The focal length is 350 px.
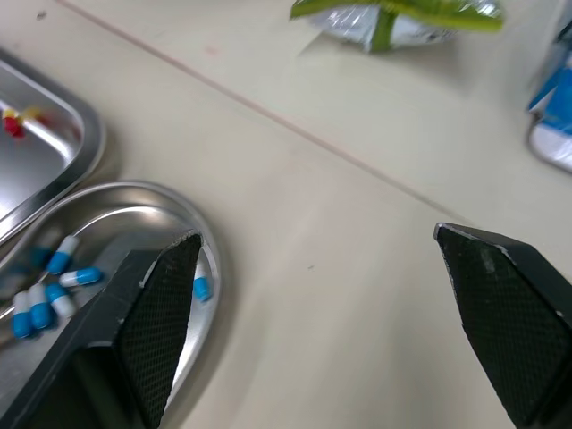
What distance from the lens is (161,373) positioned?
2.77 inches

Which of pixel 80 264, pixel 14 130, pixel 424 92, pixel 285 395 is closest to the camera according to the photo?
pixel 285 395

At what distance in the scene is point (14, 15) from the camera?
28.8 cm

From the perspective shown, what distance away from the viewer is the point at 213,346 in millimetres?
169

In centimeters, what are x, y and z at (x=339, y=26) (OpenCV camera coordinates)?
(4.2, -15.0, 27.7)

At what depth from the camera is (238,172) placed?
0.225 metres

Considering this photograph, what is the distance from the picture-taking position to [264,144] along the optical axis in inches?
9.42

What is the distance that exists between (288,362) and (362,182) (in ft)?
0.397

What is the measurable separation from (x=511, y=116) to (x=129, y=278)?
307 mm

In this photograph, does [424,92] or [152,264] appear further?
[424,92]

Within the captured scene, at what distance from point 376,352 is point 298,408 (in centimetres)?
4.6

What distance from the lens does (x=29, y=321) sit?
0.555 ft

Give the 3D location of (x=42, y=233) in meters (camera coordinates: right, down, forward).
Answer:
(-0.128, 0.010, 0.181)

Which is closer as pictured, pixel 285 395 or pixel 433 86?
pixel 285 395

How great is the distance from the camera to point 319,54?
0.294 m

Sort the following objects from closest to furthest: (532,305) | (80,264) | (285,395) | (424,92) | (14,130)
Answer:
(532,305) → (285,395) → (80,264) → (14,130) → (424,92)

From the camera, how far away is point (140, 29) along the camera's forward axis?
11.54 inches

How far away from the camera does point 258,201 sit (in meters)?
0.214

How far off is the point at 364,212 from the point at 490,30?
5.96 inches

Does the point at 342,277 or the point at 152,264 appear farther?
the point at 342,277

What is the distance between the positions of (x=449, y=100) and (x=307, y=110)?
11.7 centimetres

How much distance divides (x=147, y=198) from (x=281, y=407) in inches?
5.07

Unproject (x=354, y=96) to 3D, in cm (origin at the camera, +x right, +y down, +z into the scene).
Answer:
(5.2, -9.1, 27.0)
